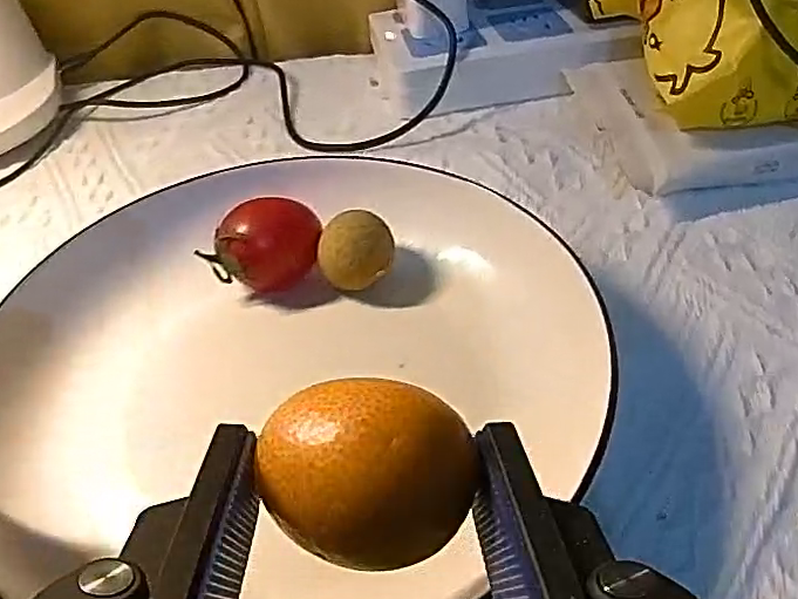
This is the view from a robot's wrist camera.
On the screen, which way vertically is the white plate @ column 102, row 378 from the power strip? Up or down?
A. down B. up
A

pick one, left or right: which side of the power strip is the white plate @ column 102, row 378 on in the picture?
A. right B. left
B

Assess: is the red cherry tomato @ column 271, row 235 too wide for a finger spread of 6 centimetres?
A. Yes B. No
B

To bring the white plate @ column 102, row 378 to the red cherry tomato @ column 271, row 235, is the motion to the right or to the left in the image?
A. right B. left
A

